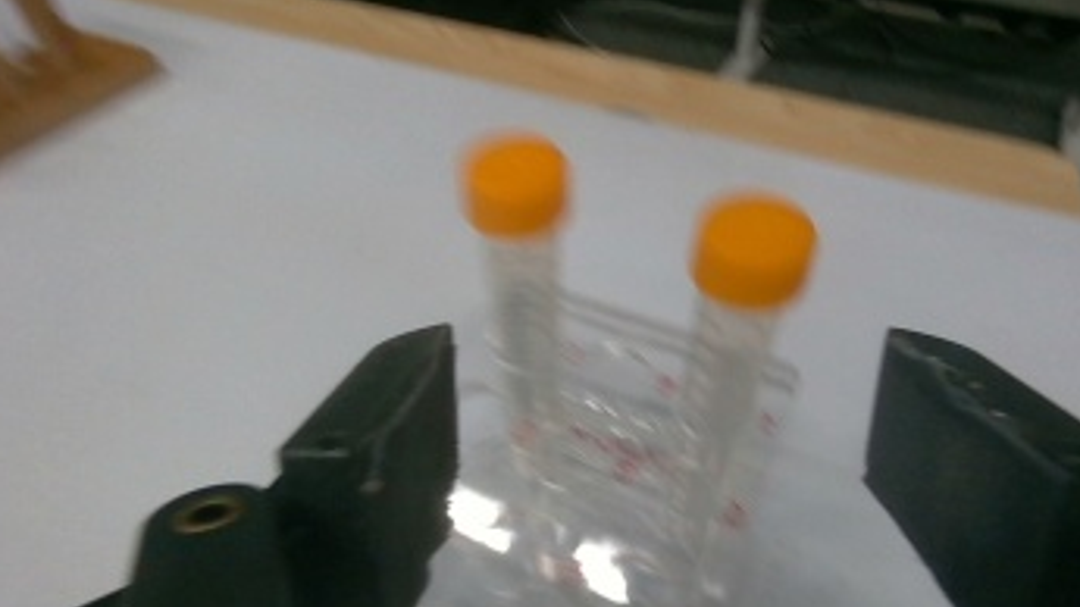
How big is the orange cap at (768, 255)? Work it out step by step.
Actual size ≈ 1.9 cm
Edge pixels: (699, 238), (808, 265)
Apparent size = √((808 - 699)² + (265 - 238)²) = 112 px
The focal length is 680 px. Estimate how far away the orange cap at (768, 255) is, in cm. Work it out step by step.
Distance = focal length · actual size / apparent size = 680 · 1.9 / 112 = 11.5 cm
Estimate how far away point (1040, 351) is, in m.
0.256
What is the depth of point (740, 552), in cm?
20.2
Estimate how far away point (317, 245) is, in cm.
29.5
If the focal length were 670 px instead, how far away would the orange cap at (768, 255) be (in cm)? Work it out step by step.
Distance = focal length · actual size / apparent size = 670 · 1.9 / 112 = 11.4 cm
